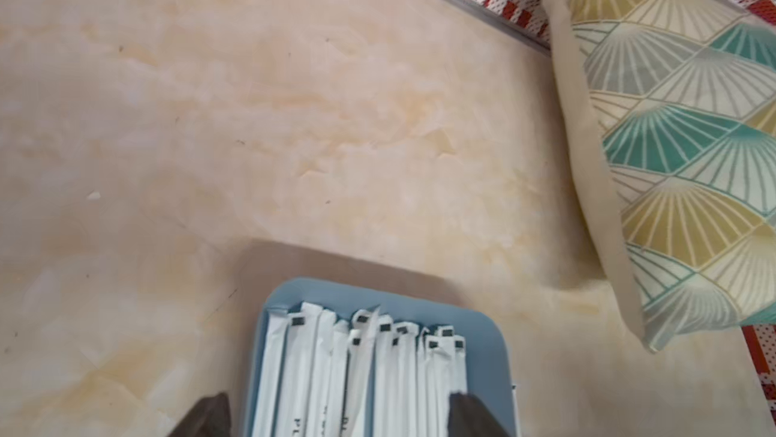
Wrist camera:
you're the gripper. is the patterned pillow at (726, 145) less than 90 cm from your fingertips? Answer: Yep
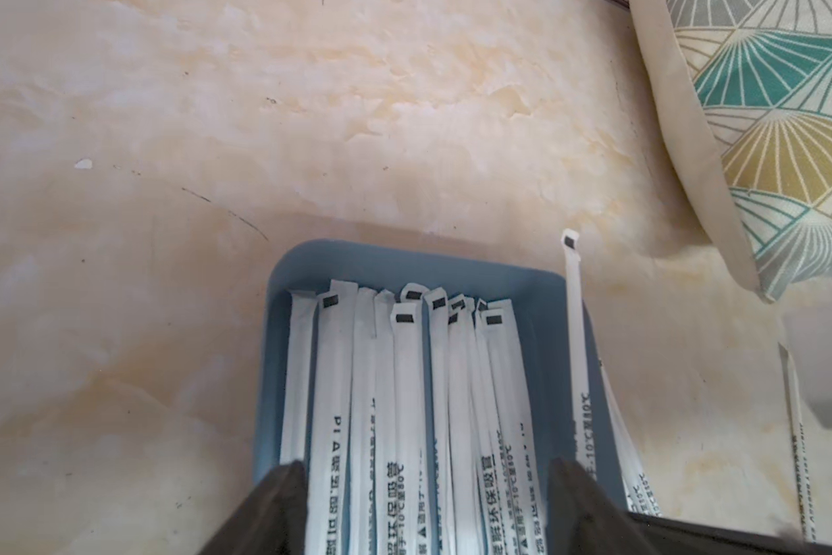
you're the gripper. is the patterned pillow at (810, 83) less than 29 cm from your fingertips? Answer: Nope
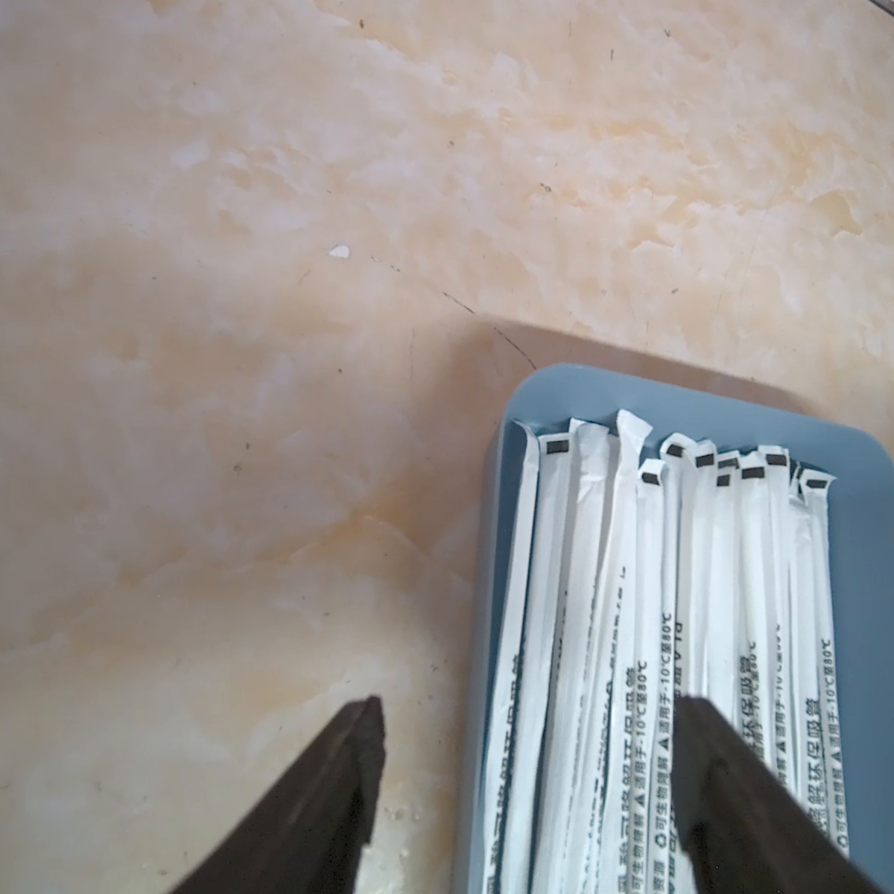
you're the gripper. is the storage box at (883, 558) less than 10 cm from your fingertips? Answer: Nope
